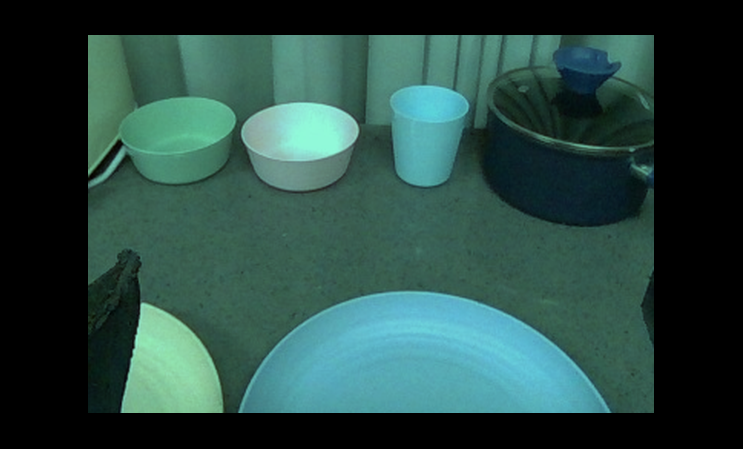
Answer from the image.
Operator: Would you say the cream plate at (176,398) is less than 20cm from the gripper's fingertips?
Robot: No
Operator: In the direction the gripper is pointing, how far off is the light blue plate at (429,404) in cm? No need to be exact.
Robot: About 17cm
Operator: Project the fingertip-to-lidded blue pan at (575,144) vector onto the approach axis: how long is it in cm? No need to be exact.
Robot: About 36cm
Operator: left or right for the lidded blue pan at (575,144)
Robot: Right
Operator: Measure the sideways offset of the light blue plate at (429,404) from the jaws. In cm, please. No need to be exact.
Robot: Right by 5cm
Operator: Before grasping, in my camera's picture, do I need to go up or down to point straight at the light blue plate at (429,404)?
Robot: Down
